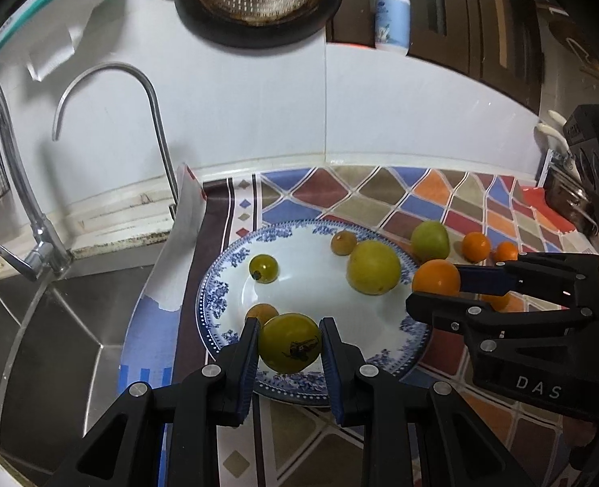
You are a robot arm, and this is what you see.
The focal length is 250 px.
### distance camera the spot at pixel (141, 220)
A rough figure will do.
358 mm

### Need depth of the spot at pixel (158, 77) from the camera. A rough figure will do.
256 mm

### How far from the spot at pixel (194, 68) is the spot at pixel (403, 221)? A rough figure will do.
374 mm

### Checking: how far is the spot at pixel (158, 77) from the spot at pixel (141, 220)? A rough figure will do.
238 mm

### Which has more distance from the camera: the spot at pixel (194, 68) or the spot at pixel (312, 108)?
the spot at pixel (312, 108)

